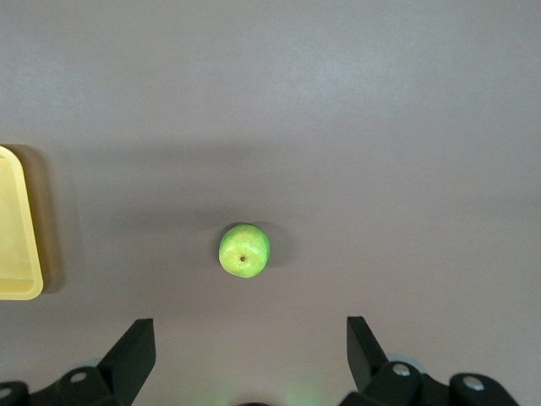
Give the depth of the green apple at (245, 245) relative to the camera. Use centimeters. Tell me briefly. The z-distance from the camera to the green apple at (245, 245) is 48.5 centimeters.
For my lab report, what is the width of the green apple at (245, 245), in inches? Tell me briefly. To fit around the green apple at (245, 245), the fingers should spread 3.0 inches.
